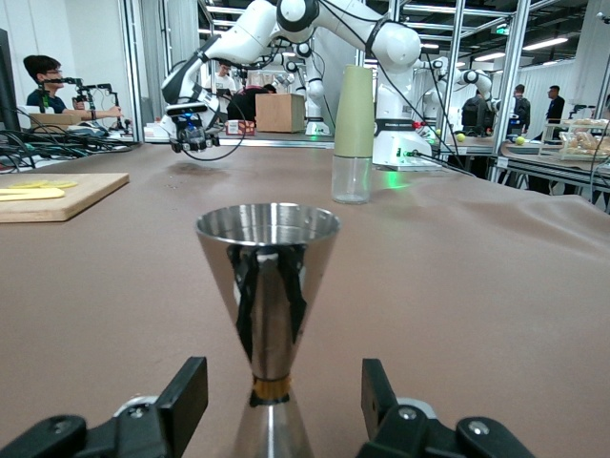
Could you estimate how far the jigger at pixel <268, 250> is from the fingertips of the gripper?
Approx. 8.6 cm.
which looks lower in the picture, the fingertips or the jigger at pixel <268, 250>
The fingertips.
